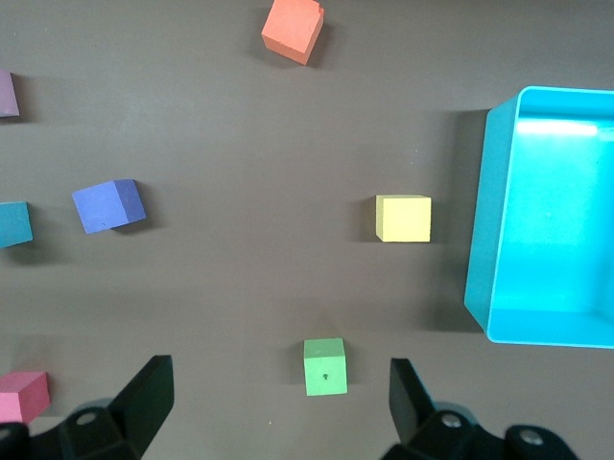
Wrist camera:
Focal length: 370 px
> In this image, how far are the gripper's fingertips from the block at (295, 21)?
about 44.1 centimeters
